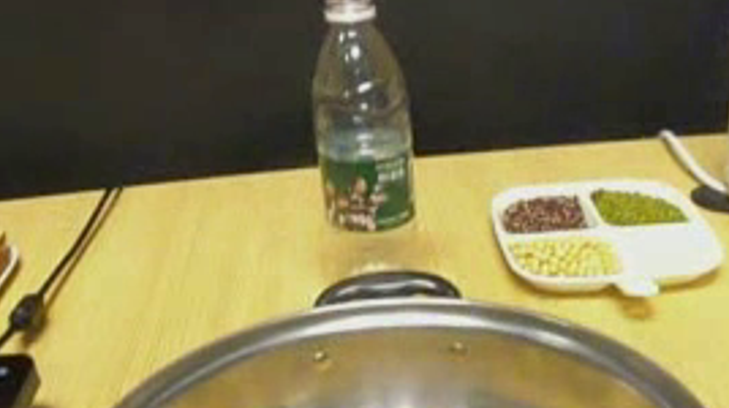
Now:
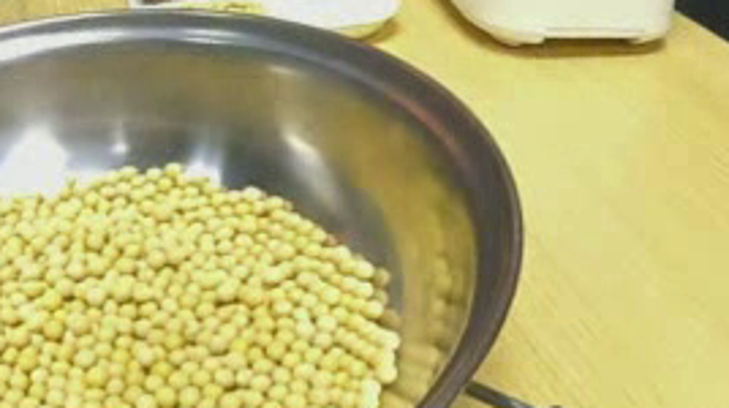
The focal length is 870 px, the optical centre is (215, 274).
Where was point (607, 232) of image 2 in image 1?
out of view
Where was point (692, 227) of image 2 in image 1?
out of view
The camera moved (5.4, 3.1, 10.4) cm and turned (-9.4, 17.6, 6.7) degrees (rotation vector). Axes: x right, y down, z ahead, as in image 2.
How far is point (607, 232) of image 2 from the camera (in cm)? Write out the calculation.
Match in image 1: out of view, so can't triangulate
Estimated depth ≈ 28.9 cm
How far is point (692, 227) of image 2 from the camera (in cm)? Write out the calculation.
Match in image 1: out of view, so can't triangulate
Estimated depth ≈ 28.7 cm
